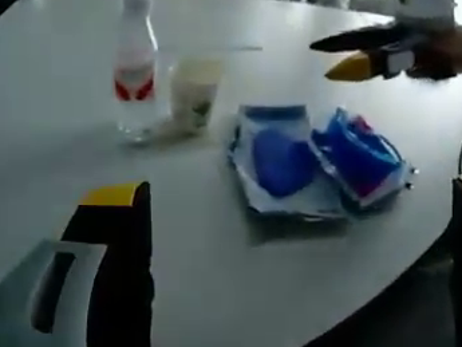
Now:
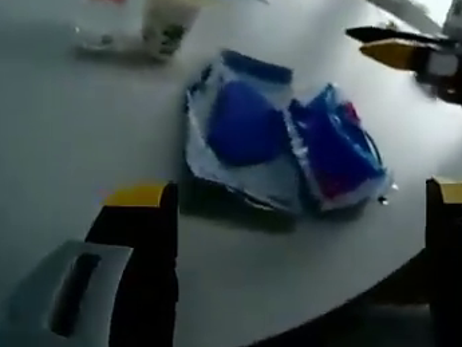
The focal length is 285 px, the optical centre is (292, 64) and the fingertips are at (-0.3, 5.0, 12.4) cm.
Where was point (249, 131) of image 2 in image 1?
[287, 166]
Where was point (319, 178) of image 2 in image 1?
[352, 185]
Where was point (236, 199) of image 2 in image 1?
[294, 219]
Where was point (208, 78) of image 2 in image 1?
[240, 135]
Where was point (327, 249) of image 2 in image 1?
[373, 239]
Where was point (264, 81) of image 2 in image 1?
[284, 121]
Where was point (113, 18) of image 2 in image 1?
[148, 112]
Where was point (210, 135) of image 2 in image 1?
[260, 179]
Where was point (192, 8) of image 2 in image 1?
[212, 84]
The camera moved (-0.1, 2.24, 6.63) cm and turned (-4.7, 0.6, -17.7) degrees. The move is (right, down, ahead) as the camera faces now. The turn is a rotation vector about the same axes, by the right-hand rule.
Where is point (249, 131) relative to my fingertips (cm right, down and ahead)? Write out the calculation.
Match in image 1: (287, 166)
Lens distortion: small
Corrected for the turn = (287, 166) rotated by (4.7, -0.6, 17.7) degrees = (258, 134)
Disparity in x = 258 - 249 = 9 px, too small to triangulate
Depth by eye: about 27.4 cm
Right of the camera: about -4.2 cm
Down from the camera: about 6.7 cm
Offset = (right, down, depth) - fingertips = (-4.2, 6.7, 27.4) - (-0.3, 5.0, 12.4) = (-3.9, 1.7, 15.0) cm
Is that point where the fingertips would close? no
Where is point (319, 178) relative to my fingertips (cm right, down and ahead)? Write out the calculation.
Match in image 1: (352, 185)
Lens distortion: too large to triangulate
Depth by eye: about 26.0 cm
Right of the camera: about 2.6 cm
Down from the camera: about 11.1 cm
Offset = (right, down, depth) - fingertips = (2.6, 11.1, 26.0) - (-0.3, 5.0, 12.4) = (2.9, 6.1, 13.6) cm
Is that point where the fingertips would close? no
